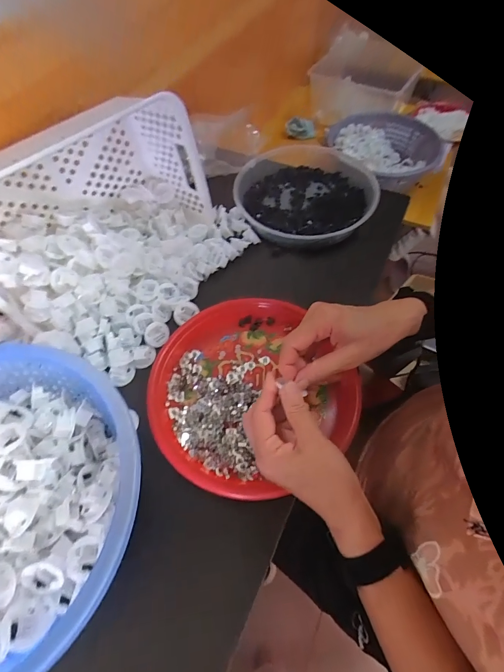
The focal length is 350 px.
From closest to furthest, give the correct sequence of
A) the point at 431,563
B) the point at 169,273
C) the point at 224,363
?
the point at 431,563
the point at 224,363
the point at 169,273

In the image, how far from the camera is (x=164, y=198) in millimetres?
576

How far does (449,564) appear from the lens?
0.258 meters

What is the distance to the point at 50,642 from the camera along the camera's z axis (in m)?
0.240

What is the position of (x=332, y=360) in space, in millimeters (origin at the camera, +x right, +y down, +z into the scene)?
(76, 22, 329)

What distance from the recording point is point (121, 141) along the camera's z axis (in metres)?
0.520

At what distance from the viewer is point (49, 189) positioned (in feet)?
1.585

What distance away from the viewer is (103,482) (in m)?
0.334

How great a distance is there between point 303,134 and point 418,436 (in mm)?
1074

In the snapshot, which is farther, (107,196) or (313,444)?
(107,196)

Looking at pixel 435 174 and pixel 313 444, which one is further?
pixel 435 174

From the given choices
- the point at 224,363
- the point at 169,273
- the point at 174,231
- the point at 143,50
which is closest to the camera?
the point at 224,363

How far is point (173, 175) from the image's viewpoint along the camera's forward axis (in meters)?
0.550

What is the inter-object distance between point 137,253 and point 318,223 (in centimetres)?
28.1

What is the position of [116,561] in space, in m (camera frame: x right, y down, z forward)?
(-0.105, 0.174, 0.271)

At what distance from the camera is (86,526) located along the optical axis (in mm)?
311

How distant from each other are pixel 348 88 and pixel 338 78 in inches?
2.95

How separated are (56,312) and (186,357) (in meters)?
0.172

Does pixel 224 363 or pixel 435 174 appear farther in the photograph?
pixel 435 174

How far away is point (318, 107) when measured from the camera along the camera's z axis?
1.166 metres

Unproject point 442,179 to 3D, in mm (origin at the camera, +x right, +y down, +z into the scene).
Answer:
(559, -458, 1033)

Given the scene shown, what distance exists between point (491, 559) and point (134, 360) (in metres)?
0.393

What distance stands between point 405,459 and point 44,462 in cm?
35.7
